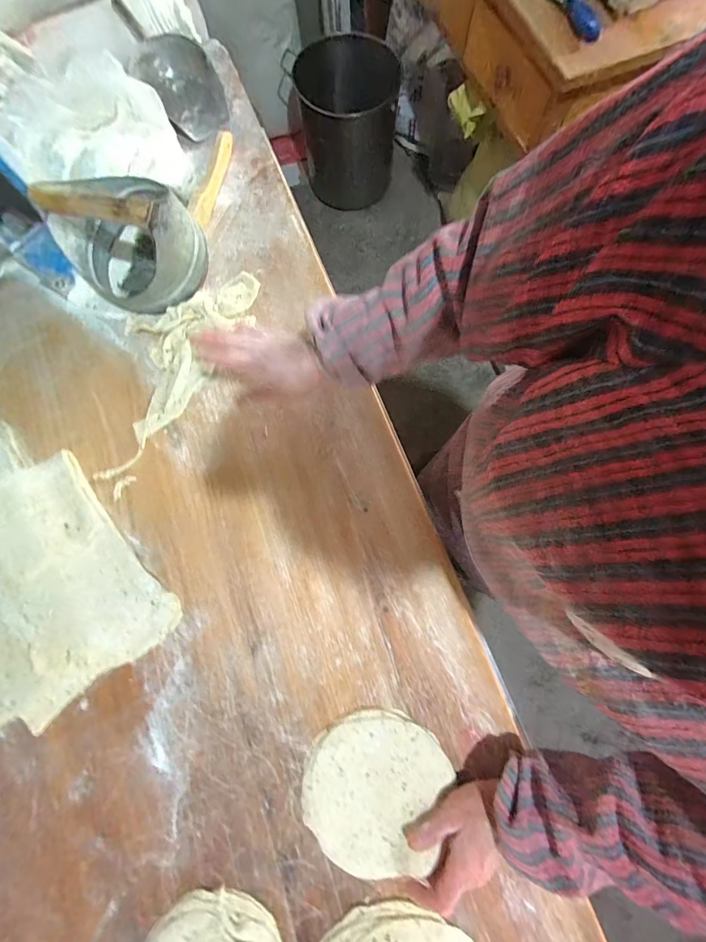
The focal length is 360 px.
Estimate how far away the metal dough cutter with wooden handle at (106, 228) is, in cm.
50.6
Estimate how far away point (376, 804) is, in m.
0.405
